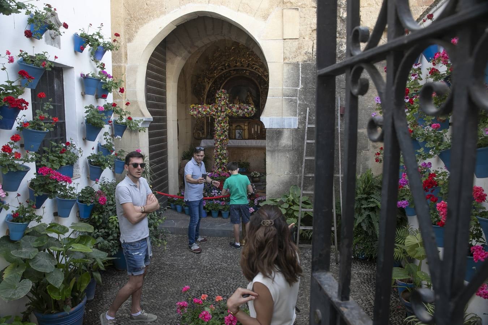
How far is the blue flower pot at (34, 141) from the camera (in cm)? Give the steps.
Edges: (21, 132), (47, 132)
True span ≈ 25.8 cm
Span in the image = 47 − 21 = 26 px
Focal length ≈ 370 px
Depth = focal length × true span / span in the image = 370 × 25.8 / 26 = 367.2 cm
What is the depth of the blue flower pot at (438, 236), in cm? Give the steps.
Edges: (438, 225), (438, 247)
True span ≈ 17.0 cm
Span in the image = 247 − 225 = 22 px
Depth = focal length × true span / span in the image = 370 × 17.0 / 22 = 285.9 cm
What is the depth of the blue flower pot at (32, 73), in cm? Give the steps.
Edges: (17, 61), (44, 73)
True span ≈ 29.6 cm
Span in the image = √((44 − 17)² + (73 − 61)²) = 30 px
Depth = focal length × true span / span in the image = 370 × 29.6 / 30 = 365.1 cm
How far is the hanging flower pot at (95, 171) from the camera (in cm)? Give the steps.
Edges: (90, 160), (90, 180)
True span ≈ 27.9 cm
Span in the image = 180 − 160 = 20 px
Depth = focal length × true span / span in the image = 370 × 27.9 / 20 = 516.1 cm
